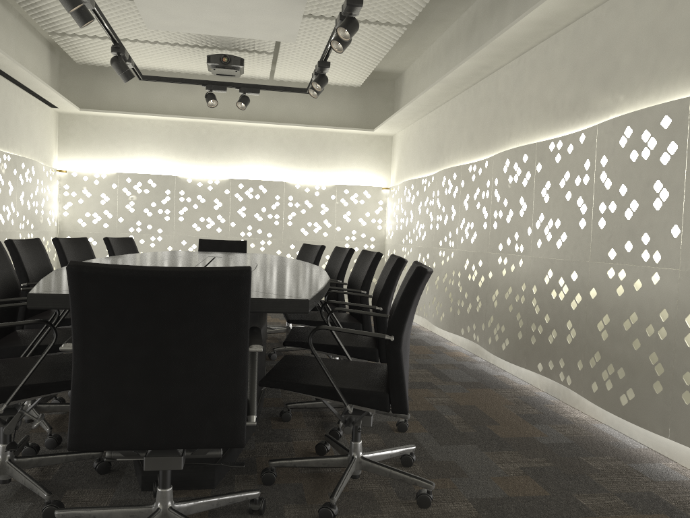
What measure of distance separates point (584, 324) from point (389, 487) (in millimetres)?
1408

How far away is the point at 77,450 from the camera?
1.39 metres

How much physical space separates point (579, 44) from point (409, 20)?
175 cm

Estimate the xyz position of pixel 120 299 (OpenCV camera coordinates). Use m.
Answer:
(-0.51, 0.09, 1.37)

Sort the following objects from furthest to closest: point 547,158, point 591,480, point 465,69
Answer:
1. point 465,69
2. point 547,158
3. point 591,480

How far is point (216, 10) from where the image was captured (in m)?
3.59

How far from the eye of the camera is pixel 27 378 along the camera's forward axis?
1.67 meters

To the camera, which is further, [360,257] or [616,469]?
[360,257]

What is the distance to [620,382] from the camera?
101 inches

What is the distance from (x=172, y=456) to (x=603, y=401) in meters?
1.97

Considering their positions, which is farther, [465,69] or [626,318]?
[465,69]

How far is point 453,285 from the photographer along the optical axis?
469 cm

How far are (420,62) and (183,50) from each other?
2.31 metres

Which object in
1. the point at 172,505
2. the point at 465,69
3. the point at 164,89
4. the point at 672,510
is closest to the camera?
the point at 172,505

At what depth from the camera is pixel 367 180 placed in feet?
23.1

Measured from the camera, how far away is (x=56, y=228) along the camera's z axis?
6254mm

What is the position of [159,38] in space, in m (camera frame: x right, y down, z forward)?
(-1.63, -1.93, 5.24)

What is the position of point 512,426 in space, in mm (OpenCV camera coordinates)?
(761, 761, 2715)

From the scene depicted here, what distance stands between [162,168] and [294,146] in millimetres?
1487

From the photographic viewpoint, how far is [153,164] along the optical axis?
662 centimetres

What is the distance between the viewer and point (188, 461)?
1.92m

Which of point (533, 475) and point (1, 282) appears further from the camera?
point (1, 282)

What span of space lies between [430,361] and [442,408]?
43.5 inches
